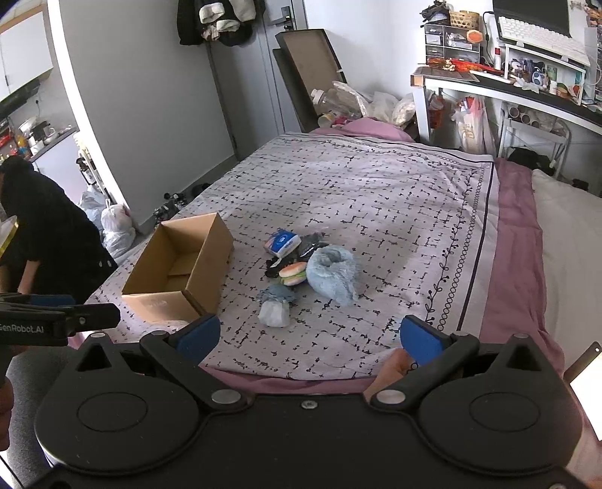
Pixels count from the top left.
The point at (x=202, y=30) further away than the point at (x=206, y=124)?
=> No
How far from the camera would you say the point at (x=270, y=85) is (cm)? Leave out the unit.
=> 143.4
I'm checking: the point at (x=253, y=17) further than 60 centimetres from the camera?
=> Yes
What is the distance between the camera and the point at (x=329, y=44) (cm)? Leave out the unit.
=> 109.9
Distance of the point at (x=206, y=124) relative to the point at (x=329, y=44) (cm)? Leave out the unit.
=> 97.1
